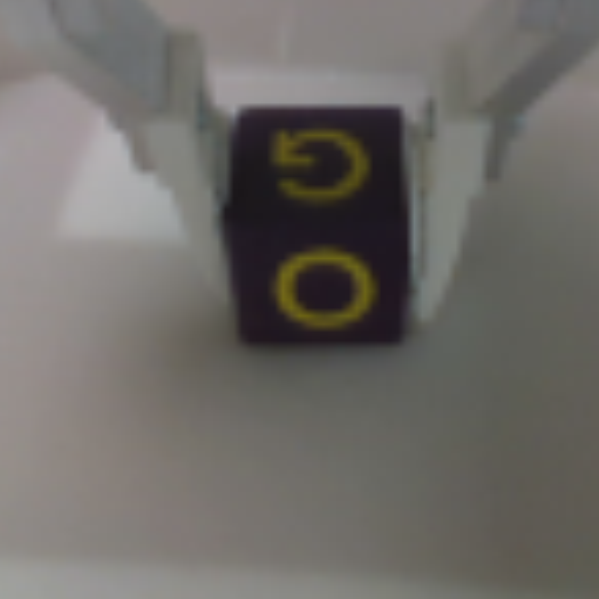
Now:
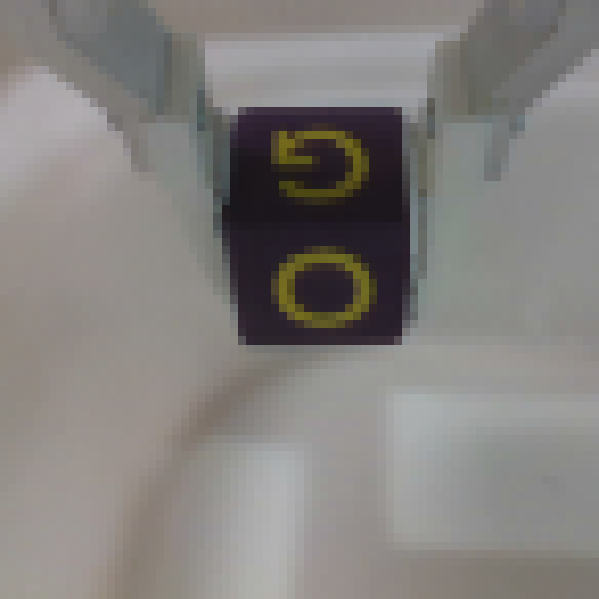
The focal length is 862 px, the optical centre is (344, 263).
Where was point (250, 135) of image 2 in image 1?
moved
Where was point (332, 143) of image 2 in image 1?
moved
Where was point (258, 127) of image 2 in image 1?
moved
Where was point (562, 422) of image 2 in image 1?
hidden
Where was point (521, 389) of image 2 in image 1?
hidden
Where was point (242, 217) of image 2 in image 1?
moved
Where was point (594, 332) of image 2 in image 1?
[354, 66]
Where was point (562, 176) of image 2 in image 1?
out of view
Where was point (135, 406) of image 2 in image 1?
out of view
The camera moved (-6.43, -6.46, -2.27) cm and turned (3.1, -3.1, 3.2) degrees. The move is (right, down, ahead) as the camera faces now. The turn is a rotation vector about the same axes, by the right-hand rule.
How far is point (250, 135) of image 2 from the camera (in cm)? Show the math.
Match in image 1: it moved, so can't triangulate
Depth by eye ≈ 17.7 cm
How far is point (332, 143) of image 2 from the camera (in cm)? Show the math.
Match in image 1: it moved, so can't triangulate
Depth by eye ≈ 17.4 cm
